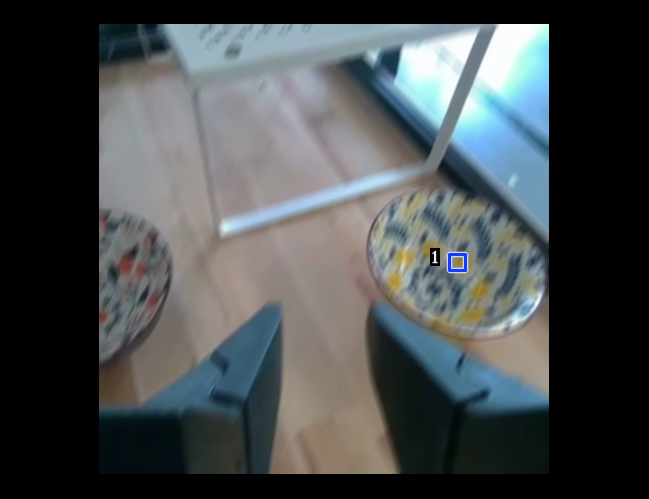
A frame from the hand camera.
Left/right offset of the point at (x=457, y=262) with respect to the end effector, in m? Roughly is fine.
Something like 0.12 m to the right.
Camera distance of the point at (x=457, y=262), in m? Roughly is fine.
0.32 m from the camera.
